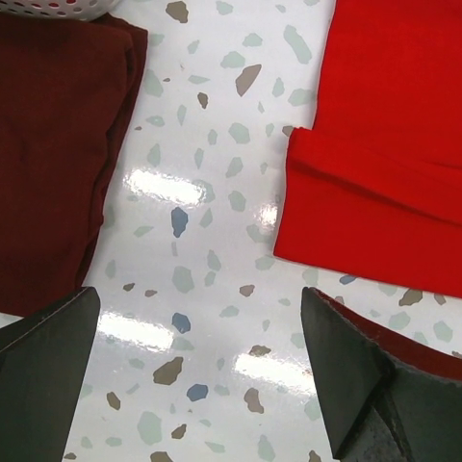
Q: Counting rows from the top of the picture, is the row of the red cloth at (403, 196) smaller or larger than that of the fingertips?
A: smaller
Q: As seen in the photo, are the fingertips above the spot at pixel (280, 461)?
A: yes
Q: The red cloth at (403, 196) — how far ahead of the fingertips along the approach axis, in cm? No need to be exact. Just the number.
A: 12
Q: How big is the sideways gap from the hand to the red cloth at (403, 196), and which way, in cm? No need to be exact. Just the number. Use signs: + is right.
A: +14
